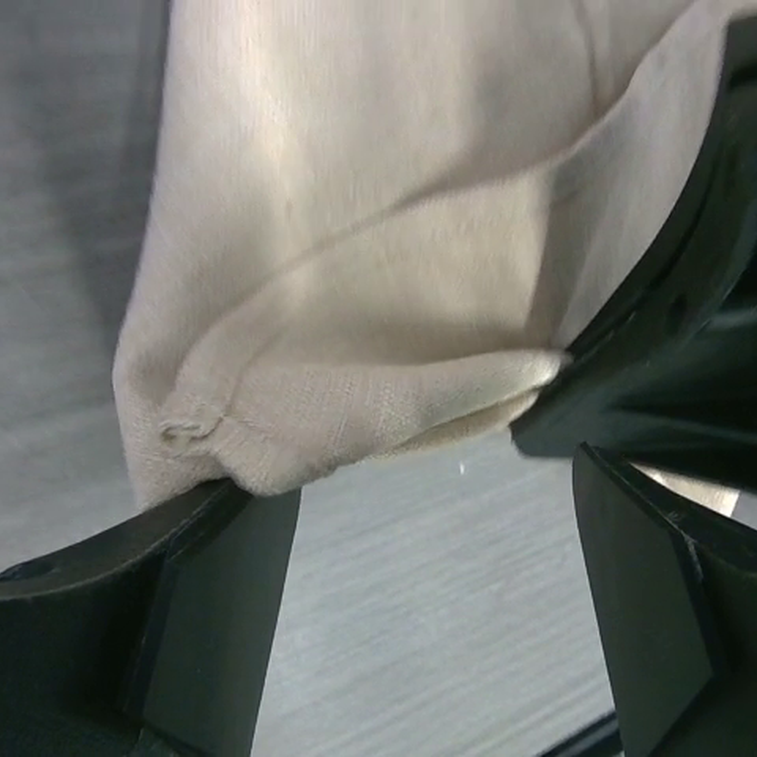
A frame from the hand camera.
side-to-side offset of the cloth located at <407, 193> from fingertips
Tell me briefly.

Should be 7 millimetres to the left.

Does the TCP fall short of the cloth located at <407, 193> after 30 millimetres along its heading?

Yes

